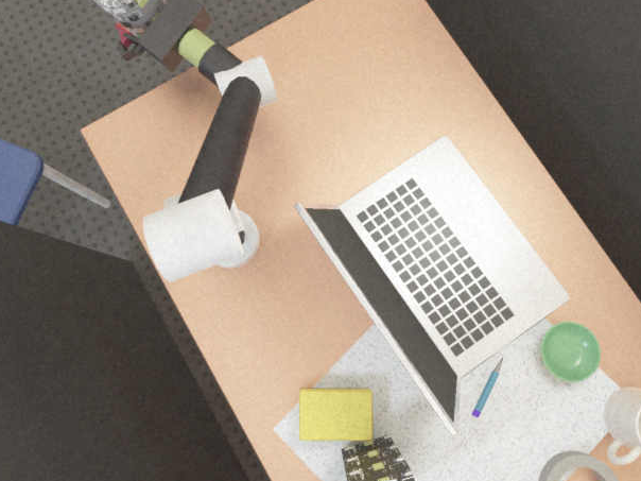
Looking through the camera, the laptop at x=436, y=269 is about 79.5 cm away.
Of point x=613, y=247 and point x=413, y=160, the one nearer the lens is point x=413, y=160.
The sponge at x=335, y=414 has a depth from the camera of 74.2 cm.
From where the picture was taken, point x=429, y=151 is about 82.4 cm away.
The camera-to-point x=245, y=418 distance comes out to 77.0 cm.
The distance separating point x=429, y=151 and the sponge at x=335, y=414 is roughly 43.3 cm.
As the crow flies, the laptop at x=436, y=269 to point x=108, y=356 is 75.3 cm.
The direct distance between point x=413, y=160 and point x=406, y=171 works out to 2.1 cm.
